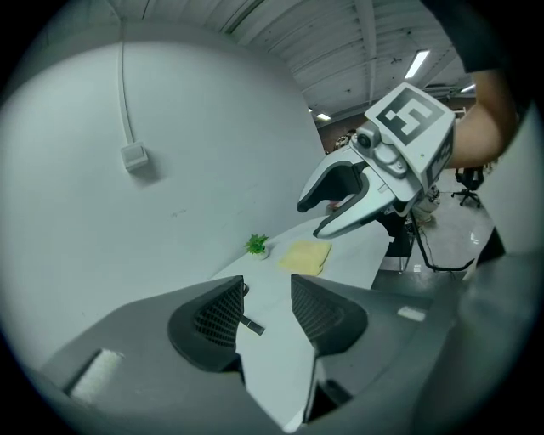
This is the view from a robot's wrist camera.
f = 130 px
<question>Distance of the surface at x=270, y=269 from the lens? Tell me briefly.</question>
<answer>The surface at x=270, y=269 is at a depth of 45.4 cm.</answer>
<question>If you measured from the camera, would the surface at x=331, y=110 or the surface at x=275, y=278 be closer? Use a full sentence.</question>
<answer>Out of the surface at x=331, y=110 and the surface at x=275, y=278, closest to the camera is the surface at x=275, y=278.</answer>
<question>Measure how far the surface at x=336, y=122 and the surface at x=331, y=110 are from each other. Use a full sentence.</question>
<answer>Taking depth into account, the surface at x=336, y=122 and the surface at x=331, y=110 are 67.6 cm apart.</answer>
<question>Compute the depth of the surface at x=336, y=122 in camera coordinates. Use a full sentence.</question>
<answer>From the lens, the surface at x=336, y=122 is about 438.0 cm away.</answer>
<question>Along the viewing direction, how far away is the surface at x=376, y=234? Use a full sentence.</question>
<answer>The distance from the camera to the surface at x=376, y=234 is 38.8 cm.</answer>
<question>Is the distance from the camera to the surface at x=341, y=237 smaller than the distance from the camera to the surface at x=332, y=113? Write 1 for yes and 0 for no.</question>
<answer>1</answer>
